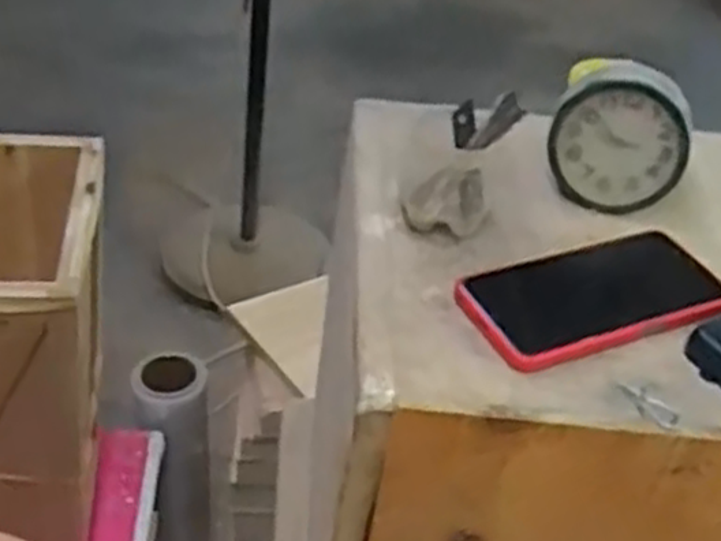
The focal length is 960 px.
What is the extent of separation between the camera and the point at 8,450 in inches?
35.10

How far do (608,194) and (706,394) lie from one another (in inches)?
7.20

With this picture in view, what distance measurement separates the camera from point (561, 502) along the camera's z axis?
52.0cm

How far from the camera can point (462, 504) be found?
52.8 cm

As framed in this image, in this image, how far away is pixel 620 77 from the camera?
635 mm

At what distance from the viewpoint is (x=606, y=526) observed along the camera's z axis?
531mm

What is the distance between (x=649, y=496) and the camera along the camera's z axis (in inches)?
20.33

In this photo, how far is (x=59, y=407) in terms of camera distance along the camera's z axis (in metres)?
0.871

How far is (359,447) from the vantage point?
0.513 m

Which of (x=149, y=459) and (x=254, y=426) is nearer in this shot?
(x=254, y=426)

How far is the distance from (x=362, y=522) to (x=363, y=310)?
122 mm

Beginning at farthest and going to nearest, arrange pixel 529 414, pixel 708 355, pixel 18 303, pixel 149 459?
pixel 149 459
pixel 18 303
pixel 708 355
pixel 529 414

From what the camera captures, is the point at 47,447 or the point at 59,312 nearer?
the point at 59,312

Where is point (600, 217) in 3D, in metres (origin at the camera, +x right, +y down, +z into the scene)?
(0.167, -0.037, 0.670)

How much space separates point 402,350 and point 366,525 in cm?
10.6

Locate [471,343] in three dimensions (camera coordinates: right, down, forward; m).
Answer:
(0.063, 0.041, 0.544)

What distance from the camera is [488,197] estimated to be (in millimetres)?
609

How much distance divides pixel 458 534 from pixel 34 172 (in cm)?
60.6

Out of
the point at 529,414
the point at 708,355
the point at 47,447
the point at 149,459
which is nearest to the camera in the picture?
the point at 529,414

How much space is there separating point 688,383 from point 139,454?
0.843 metres

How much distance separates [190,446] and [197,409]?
6.4 cm

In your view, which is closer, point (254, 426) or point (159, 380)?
point (254, 426)

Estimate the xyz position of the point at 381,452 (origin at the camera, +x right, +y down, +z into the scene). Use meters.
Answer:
(0.011, 0.097, 0.513)
